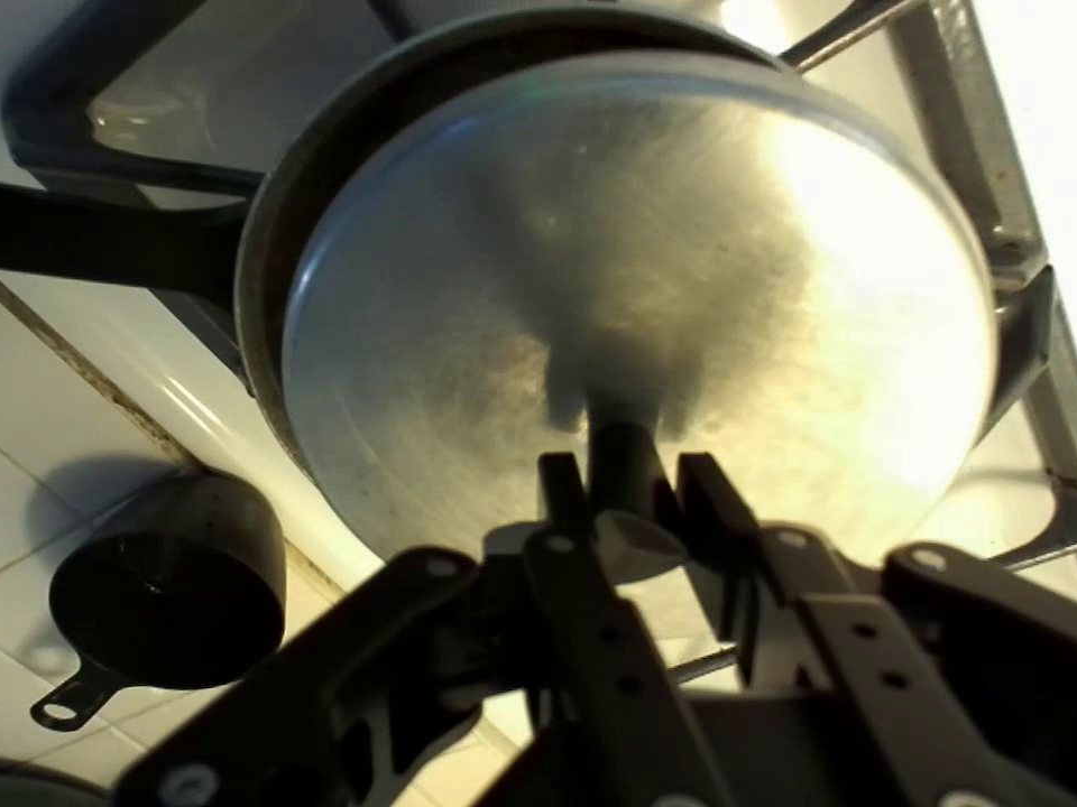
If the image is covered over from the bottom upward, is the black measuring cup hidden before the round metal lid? yes
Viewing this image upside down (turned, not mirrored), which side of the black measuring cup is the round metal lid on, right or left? left
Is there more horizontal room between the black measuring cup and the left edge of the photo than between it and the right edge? no
